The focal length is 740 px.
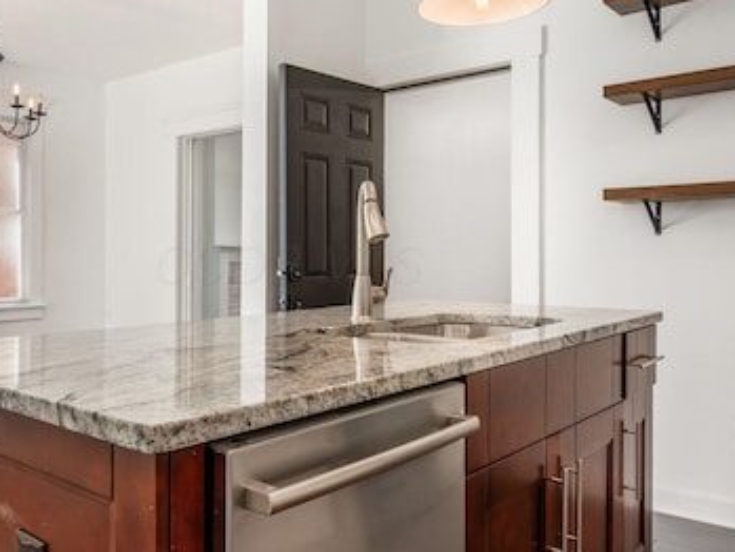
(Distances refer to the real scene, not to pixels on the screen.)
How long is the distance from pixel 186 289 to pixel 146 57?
1961 millimetres

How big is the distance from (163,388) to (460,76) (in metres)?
3.19

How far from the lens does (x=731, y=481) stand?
3137mm

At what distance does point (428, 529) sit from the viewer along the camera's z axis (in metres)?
1.28

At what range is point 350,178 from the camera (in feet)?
12.7

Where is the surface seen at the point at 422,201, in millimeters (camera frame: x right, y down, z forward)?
(292, -416, 4179)

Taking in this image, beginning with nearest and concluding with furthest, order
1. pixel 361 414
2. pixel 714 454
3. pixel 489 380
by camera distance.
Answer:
pixel 361 414, pixel 489 380, pixel 714 454

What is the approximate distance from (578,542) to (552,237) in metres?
1.92

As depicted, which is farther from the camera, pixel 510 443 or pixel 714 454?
pixel 714 454

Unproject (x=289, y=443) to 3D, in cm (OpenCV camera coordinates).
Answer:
(-10, 22, 98)

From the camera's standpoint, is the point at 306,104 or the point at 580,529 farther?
the point at 306,104

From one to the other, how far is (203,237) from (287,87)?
311cm

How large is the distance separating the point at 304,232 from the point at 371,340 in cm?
184

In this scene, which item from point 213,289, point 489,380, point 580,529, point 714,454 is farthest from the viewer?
point 213,289

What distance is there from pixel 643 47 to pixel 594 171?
55 cm

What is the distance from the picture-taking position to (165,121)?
622cm

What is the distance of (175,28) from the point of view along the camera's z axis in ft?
17.1

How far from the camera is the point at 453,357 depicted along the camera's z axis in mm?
1398

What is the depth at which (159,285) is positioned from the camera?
6338 millimetres

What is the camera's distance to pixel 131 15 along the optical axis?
489 cm

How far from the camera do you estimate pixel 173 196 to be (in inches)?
243

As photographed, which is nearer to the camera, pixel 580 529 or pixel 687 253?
pixel 580 529

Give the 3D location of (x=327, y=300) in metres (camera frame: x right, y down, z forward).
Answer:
(-0.21, 0.12, 3.75)
